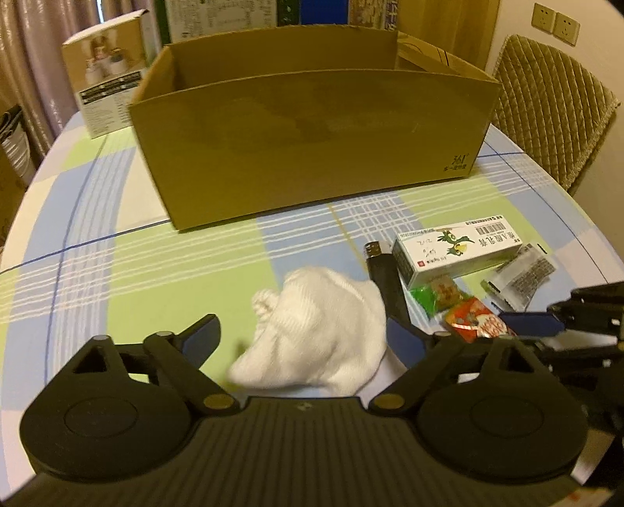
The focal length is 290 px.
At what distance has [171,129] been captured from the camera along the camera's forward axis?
17.4 cm

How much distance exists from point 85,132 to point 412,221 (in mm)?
559

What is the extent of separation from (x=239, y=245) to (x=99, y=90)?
365 mm

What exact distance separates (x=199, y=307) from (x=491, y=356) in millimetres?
195

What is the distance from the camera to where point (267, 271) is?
23.1cm

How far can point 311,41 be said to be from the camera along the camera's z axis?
324 mm

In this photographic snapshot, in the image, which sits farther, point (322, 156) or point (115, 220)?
point (115, 220)

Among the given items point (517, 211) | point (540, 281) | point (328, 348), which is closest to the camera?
point (328, 348)

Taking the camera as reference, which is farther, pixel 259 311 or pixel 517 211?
pixel 517 211

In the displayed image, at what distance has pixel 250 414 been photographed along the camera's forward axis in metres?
0.056

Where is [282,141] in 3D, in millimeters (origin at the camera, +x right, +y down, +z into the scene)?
(-17, -80, 211)

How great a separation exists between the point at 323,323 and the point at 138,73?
44.2 cm

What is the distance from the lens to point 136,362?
8.2 centimetres

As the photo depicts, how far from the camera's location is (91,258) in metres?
0.232

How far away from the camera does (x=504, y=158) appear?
355mm

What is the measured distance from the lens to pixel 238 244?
0.812 feet

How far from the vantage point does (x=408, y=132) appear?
23.6cm

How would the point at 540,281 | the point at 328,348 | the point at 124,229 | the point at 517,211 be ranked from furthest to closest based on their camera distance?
the point at 517,211
the point at 124,229
the point at 540,281
the point at 328,348

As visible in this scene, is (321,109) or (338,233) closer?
(321,109)

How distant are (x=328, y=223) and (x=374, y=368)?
0.458 feet

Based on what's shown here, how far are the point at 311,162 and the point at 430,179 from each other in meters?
0.149

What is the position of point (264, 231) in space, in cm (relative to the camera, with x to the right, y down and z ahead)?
(-3.6, -1.4, 25.8)

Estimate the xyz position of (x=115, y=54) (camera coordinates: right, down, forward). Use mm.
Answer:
(-279, -285, 290)
